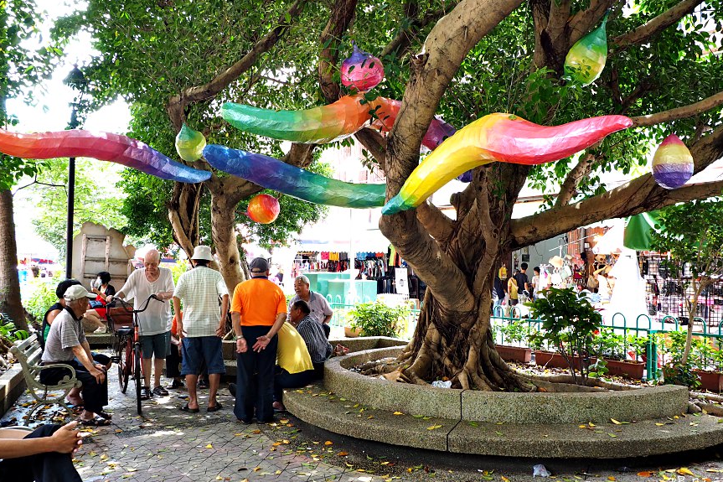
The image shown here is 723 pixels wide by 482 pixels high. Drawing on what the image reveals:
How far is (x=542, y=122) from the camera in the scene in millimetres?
5582

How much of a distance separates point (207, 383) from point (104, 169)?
23.2 meters

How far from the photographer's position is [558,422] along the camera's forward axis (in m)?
5.64

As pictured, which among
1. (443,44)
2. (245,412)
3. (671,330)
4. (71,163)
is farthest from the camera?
(71,163)

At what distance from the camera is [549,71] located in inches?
199

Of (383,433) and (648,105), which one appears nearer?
(383,433)

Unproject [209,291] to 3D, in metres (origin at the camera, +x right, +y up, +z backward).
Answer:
(-1.84, -0.61, -7.40)

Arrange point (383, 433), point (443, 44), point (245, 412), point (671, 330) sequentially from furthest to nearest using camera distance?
point (671, 330), point (245, 412), point (383, 433), point (443, 44)

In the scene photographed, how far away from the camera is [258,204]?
8085 millimetres

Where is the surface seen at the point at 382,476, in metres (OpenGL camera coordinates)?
(0.18, -1.99, -5.09)

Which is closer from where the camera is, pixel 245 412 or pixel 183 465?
pixel 183 465

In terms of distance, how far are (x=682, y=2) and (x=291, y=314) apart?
18.7 ft

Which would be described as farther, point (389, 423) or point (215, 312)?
point (215, 312)

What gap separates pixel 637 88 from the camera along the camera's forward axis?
7.42 m

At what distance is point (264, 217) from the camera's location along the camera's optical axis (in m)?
8.12

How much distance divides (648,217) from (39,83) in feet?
29.7

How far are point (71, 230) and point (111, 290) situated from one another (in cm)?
210

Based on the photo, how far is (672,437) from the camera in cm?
528

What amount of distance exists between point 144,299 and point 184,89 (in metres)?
2.75

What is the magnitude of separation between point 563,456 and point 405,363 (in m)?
2.65

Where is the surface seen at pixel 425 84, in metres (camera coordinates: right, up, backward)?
(0.50, 1.22, -4.75)

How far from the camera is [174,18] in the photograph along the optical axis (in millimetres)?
7318

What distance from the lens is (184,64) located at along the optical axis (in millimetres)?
7591
